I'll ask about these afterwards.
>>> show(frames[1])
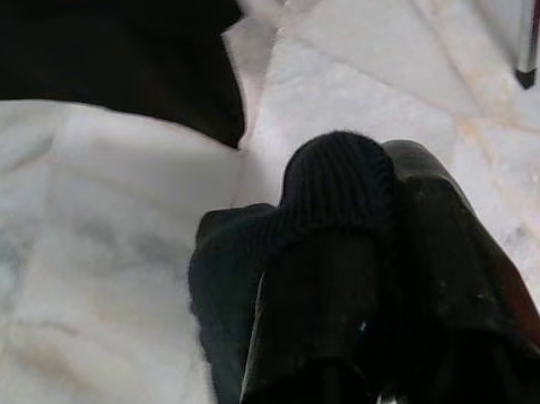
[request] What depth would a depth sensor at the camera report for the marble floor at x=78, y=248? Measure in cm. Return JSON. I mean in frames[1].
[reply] {"estimate_cm": 72.3}
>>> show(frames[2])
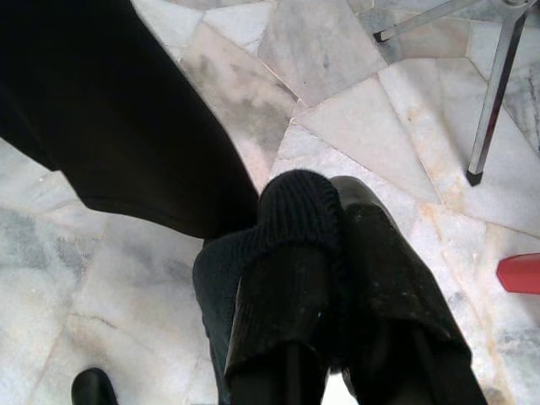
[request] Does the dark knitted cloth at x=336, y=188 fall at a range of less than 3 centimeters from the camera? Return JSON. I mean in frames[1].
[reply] {"estimate": false}
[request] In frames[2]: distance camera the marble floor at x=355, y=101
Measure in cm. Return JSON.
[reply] {"estimate_cm": 81.0}
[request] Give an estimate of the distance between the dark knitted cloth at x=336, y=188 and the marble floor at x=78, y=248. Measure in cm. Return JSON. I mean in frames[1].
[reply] {"estimate_cm": 72.8}
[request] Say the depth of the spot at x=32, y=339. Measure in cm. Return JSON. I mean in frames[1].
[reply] {"estimate_cm": 70.3}
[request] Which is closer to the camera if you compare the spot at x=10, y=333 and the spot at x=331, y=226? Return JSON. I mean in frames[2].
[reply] {"estimate": "spot at x=331, y=226"}
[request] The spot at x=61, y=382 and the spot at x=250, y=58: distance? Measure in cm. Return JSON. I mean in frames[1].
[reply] {"estimate_cm": 57.0}
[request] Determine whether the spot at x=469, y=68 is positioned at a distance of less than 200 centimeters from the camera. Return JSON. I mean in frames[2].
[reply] {"estimate": true}
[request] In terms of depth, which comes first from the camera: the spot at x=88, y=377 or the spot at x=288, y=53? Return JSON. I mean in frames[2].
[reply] {"estimate": "spot at x=88, y=377"}
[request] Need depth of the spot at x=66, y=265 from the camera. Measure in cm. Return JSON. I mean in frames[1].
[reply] {"estimate_cm": 71.9}
